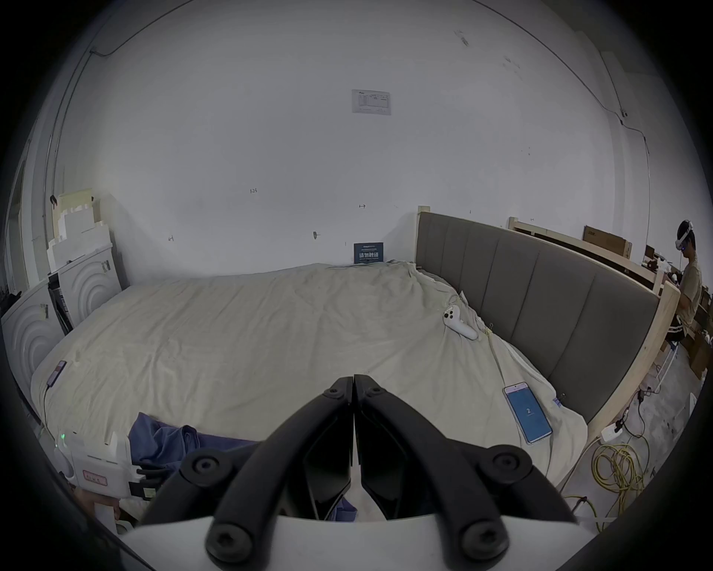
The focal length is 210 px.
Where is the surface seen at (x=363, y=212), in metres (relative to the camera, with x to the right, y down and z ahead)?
(0.038, -0.421, 1.166)

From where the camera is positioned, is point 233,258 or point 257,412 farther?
point 233,258

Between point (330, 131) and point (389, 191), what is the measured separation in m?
0.482

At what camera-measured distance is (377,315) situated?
673 millimetres

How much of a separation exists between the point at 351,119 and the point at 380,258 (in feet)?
2.785

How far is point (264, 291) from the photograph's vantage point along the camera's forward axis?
2.869 feet

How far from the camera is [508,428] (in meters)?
0.281

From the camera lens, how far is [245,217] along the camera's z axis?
1059 millimetres

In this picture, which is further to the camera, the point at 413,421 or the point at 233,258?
the point at 233,258

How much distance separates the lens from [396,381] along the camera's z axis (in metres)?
0.430

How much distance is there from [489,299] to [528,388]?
30.6 centimetres

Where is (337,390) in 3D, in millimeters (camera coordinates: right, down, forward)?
(-9, 48, 89)

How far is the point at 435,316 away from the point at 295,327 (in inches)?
17.47

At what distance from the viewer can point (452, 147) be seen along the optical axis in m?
1.063

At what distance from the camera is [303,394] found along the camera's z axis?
40.4 cm

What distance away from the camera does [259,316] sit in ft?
2.228

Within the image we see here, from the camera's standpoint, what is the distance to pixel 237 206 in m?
1.027

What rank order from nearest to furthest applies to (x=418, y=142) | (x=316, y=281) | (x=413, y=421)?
(x=413, y=421) < (x=316, y=281) < (x=418, y=142)

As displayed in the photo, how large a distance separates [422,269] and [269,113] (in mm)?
1204

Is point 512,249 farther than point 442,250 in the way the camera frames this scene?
No

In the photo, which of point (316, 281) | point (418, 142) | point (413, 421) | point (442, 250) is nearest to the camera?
point (413, 421)

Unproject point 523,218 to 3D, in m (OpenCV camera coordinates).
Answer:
(1.354, -0.554, 1.314)

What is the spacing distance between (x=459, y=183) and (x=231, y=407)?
1543mm
